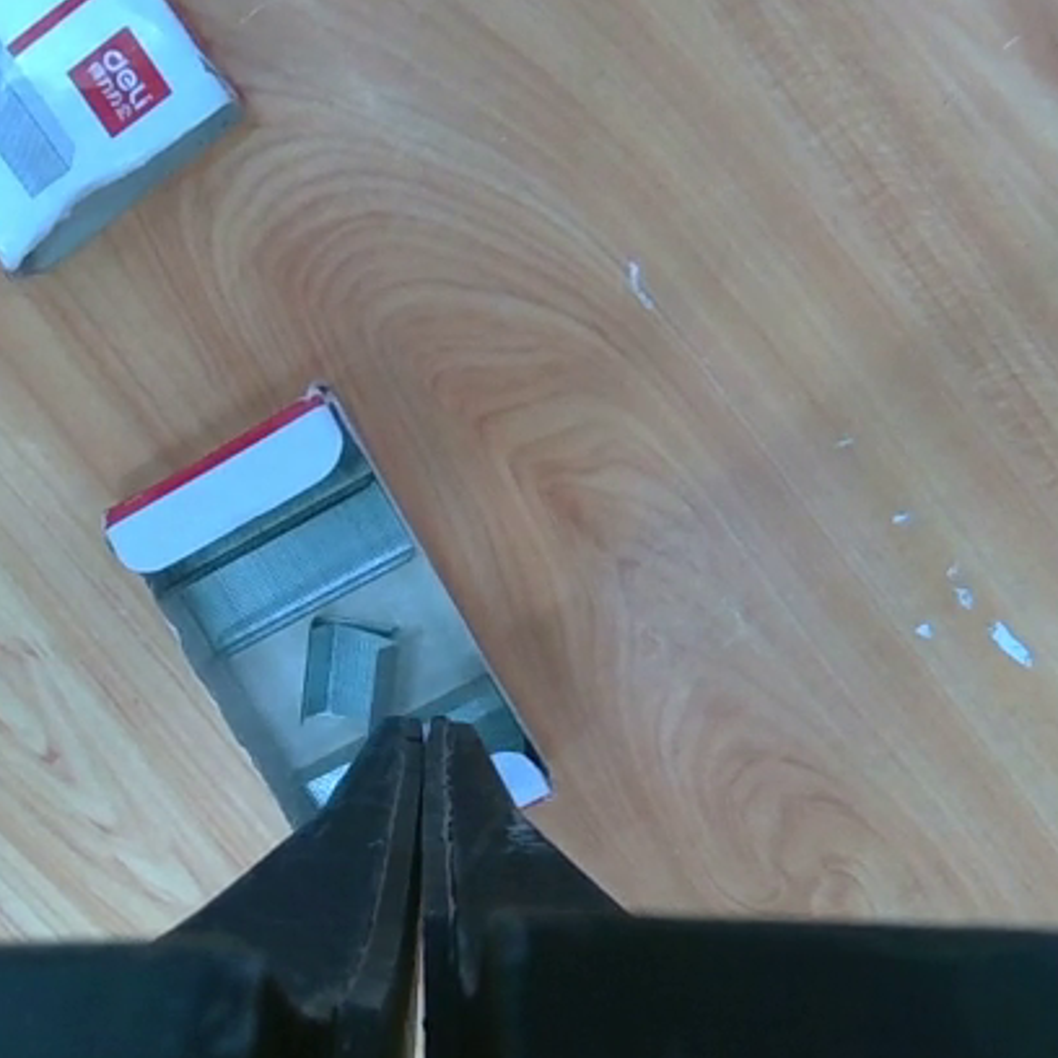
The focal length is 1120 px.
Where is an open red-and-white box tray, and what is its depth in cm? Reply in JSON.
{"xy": [226, 481], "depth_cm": 15.7}
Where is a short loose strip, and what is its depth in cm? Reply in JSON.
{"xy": [346, 667], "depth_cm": 17.0}
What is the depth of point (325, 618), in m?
0.170
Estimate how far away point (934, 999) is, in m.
0.033
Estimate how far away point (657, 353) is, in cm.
16.1
